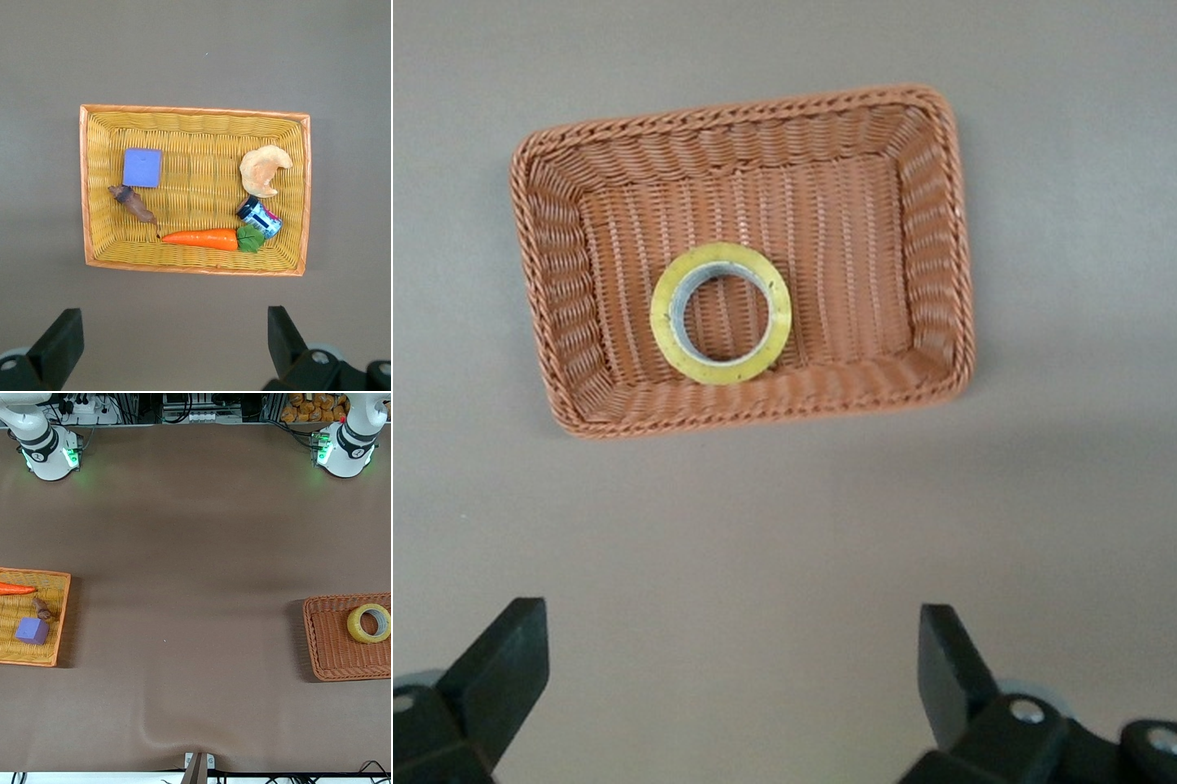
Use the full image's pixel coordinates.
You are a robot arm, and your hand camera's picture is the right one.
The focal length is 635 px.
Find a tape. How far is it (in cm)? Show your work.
Position in the image: (668, 316)
Opposite edges: (720, 242), (720, 384)
Span in the image = 384 − 242 = 142 px
True span ≈ 11.2 cm
Distance = focal length × true span / span in the image = 635 × 11.2 / 142 = 50.1 cm
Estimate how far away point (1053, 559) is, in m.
0.593
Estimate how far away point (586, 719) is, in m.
0.628
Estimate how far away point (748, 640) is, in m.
0.612
